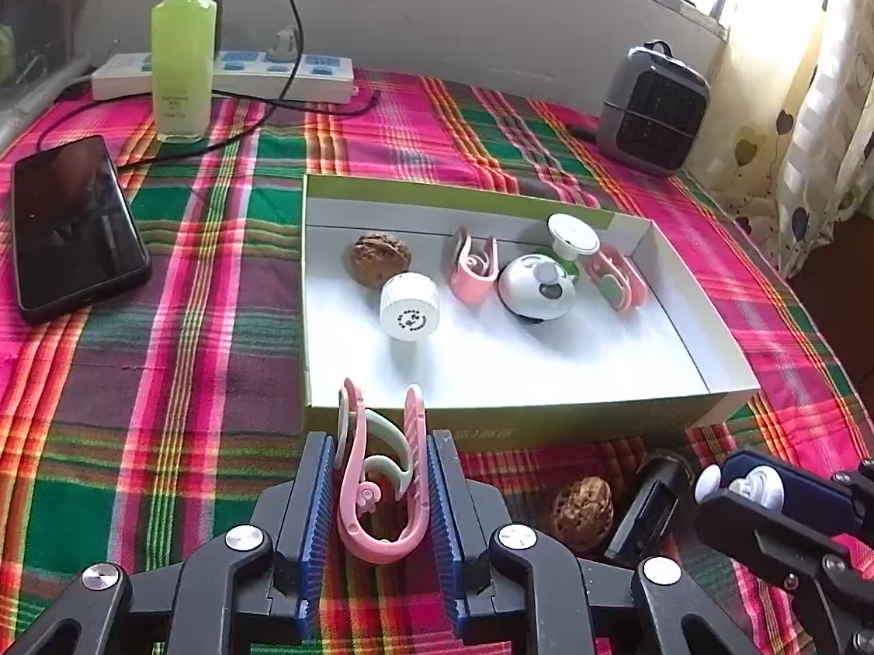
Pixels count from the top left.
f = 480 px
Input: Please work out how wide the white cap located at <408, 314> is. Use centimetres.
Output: About 2.7 cm, judging by the image.
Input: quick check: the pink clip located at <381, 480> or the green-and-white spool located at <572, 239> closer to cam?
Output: I'd say the pink clip.
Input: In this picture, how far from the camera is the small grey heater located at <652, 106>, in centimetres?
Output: Depth: 39.6 cm.
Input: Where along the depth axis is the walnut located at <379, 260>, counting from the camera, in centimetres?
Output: Around 22.9 cm.
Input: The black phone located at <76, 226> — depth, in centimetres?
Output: 22.6 cm or so.
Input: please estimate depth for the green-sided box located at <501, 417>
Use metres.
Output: Estimated at 0.168 m.
